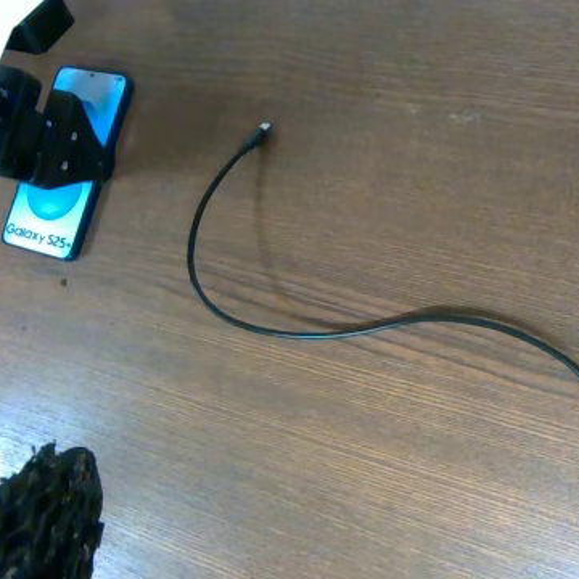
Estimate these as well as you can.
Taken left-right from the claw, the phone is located ten inches to the left.
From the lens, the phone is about sixteen inches away.
